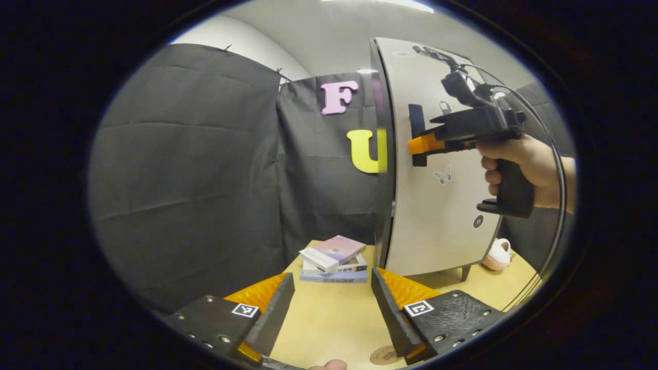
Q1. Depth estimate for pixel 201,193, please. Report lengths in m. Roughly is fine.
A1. 0.61 m

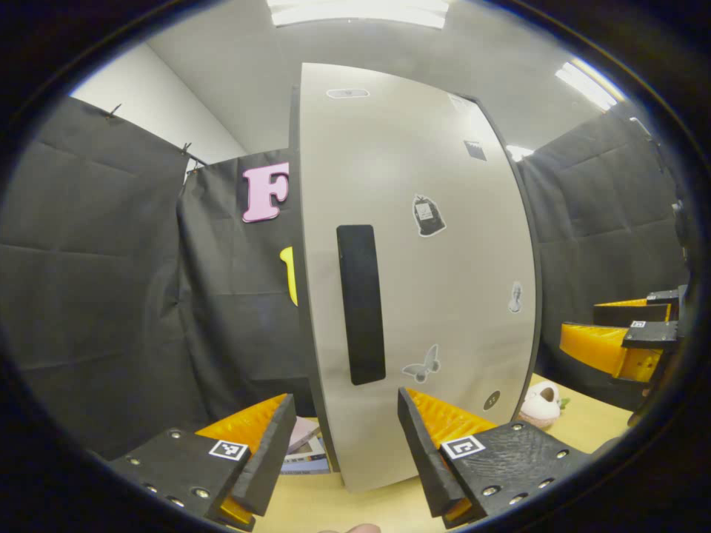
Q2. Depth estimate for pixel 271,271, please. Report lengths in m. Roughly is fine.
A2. 0.92 m

